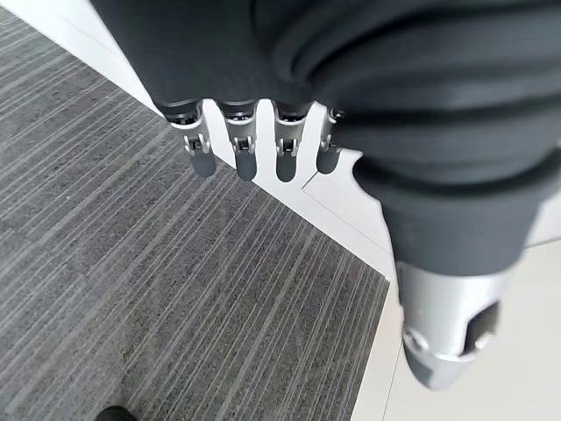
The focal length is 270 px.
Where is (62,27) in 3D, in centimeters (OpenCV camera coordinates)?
(-51.5, -46.1, 62.6)

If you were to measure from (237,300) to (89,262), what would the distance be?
287 millimetres

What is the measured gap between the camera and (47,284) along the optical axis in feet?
1.561

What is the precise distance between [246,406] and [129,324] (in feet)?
0.893

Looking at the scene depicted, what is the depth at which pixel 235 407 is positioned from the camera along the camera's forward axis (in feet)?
1.725

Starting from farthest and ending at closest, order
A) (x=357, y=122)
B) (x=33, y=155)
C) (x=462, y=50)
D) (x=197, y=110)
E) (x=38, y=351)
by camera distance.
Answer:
(x=33, y=155), (x=38, y=351), (x=197, y=110), (x=357, y=122), (x=462, y=50)

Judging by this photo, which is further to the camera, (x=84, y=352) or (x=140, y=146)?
(x=140, y=146)

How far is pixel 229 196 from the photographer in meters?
0.667

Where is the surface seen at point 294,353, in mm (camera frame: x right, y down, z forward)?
(19, 279, 602)

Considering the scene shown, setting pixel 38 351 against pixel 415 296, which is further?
pixel 38 351

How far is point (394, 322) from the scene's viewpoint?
657 mm

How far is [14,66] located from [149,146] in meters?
0.307

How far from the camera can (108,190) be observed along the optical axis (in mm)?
564

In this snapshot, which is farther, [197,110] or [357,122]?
[197,110]

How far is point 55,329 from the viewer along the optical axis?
0.461 meters

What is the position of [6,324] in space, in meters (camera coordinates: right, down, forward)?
(-0.449, 0.159, 0.437)

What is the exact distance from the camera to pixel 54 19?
620 millimetres

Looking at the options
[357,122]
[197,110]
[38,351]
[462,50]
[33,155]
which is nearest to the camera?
[462,50]

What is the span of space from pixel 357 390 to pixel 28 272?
2.271ft

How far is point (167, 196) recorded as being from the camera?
60.8cm

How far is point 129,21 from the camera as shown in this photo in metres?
0.060

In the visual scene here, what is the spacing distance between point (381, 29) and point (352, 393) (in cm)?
72.1

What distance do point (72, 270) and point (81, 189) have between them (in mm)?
161
